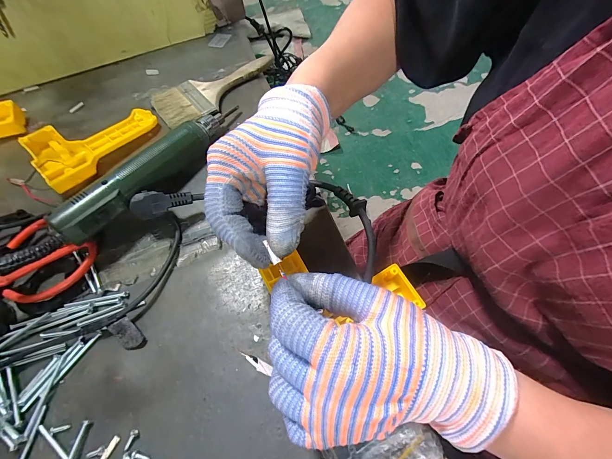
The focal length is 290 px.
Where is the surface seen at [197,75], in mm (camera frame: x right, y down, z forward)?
(-173, -246, 459)

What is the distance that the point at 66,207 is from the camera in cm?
27.6

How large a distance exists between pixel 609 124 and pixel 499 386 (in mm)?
140

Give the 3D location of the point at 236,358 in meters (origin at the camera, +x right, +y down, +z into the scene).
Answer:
(-0.060, 0.110, 0.245)

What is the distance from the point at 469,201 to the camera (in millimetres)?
226

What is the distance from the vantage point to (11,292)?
278 millimetres

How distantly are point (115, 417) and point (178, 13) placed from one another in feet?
1.877

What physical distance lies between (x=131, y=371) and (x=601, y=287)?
1.118 feet

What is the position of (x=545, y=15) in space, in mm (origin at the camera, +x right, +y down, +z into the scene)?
(140, -125, 168)

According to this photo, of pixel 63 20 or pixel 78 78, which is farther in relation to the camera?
pixel 78 78

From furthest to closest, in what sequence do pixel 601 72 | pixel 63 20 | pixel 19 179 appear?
pixel 63 20 → pixel 19 179 → pixel 601 72

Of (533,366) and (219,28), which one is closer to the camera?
(533,366)

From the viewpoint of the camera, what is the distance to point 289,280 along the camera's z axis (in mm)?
185

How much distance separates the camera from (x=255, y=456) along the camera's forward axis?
214 millimetres

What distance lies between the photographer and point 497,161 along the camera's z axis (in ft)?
0.621

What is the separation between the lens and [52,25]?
17.34 inches

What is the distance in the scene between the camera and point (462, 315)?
280mm

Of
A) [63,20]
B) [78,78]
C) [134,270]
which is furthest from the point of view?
[78,78]

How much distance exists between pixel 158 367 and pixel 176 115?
0.316m

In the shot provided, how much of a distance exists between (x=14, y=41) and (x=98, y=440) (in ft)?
1.885

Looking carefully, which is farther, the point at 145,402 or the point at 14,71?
the point at 14,71

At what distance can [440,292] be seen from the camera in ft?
0.988

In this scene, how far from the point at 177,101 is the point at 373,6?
283mm
